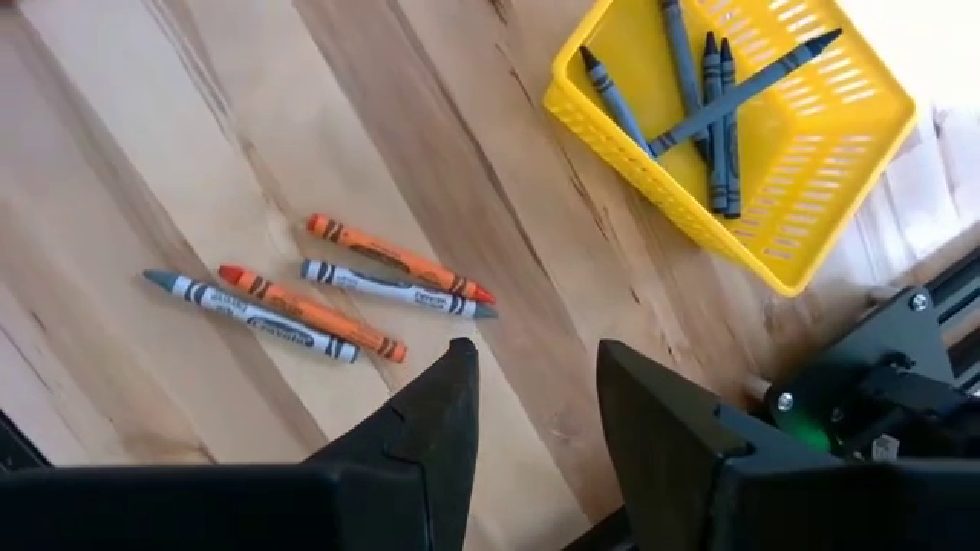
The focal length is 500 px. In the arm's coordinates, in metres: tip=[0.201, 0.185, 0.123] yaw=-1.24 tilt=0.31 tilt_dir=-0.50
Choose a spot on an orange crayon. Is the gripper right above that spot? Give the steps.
Orange crayon: pixel (325, 227)
Going straight down, the gripper lands at: (460, 274)
Gap right in the picture ≈ -0.060 m
Gap up in the picture ≈ 0.024 m
Picture right, in the arm's axes = (cos(yaw), sin(yaw)) = (cos(-1.24), sin(-1.24)) = (0.325, -0.946)
Picture up, in the arm's axes = (-sin(yaw), cos(yaw)) = (0.946, 0.325)
Move = gap right × picture right + gap up × picture up = -0.060 × (0.325, -0.946) + 0.024 × (0.946, 0.325) = (0.003, 0.065) m
New position = tip + move = (0.201, 0.185) + (0.003, 0.065) = (0.204, 0.250) m
Distance to move = √(0.003² + 0.065²) = 0.065 m
Lined up (within 0.02 m)? 0.065 ≥ 0.02, so no
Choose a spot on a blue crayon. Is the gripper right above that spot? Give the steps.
Blue crayon: pixel (712, 60)
Going straight down, the gripper lands at: (460, 274)
Gap right in the picture ≈ 0.130 m
Gap up in the picture ≈ 0.105 m
Picture right, in the arm's axes = (cos(yaw), sin(yaw)) = (cos(-1.24), sin(-1.24)) = (0.325, -0.946)
Picture up, in the arm's axes = (-sin(yaw), cos(yaw)) = (0.946, 0.325)
Move = gap right × picture right + gap up × picture up = 0.130 × (0.325, -0.946) + 0.105 × (0.946, 0.325) = (0.142, -0.089) m
New position = tip + move = (0.201, 0.185) + (0.142, -0.089) = (0.343, 0.096) m
Distance to move = √(0.142² + (-0.089)²) = 0.168 m
Lined up (within 0.02 m)? 0.168 ≥ 0.02, so no
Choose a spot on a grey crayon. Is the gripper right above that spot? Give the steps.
Grey crayon: pixel (807, 51)
Going straight down, the gripper lands at: (460, 274)
Gap right in the picture ≈ 0.153 m
Gap up in the picture ≈ 0.102 m
Picture right, in the arm's axes = (cos(yaw), sin(yaw)) = (cos(-1.24), sin(-1.24)) = (0.325, -0.946)
Picture up, in the arm's axes = (-sin(yaw), cos(yaw)) = (0.946, 0.325)
Move = gap right × picture right + gap up × picture up = 0.153 × (0.325, -0.946) + 0.102 × (0.946, 0.325) = (0.146, -0.112) m
New position = tip + move = (0.201, 0.185) + (0.146, -0.112) = (0.347, 0.073) m
Distance to move = √(0.146² + (-0.112)²) = 0.184 m
Lined up (within 0.02 m)? 0.184 ≥ 0.02, so no
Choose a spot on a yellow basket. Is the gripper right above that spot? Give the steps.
Yellow basket: pixel (824, 127)
Going straight down, the gripper lands at: (460, 274)
Gap right in the picture ≈ 0.193 m
Gap up in the picture ≈ 0.073 m
Picture right, in the arm's axes = (cos(yaw), sin(yaw)) = (cos(-1.24), sin(-1.24)) = (0.325, -0.946)
Picture up, in the arm's axes = (-sin(yaw), cos(yaw)) = (0.946, 0.325)
Move = gap right × picture right + gap up × picture up = 0.193 × (0.325, -0.946) + 0.073 × (0.946, 0.325) = (0.132, -0.159) m
New position = tip + move = (0.201, 0.185) + (0.132, -0.159) = (0.333, 0.026) m
Distance to move = √(0.132² + (-0.159)²) = 0.207 m
Lined up (within 0.02 m)? 0.207 ≥ 0.02, so no
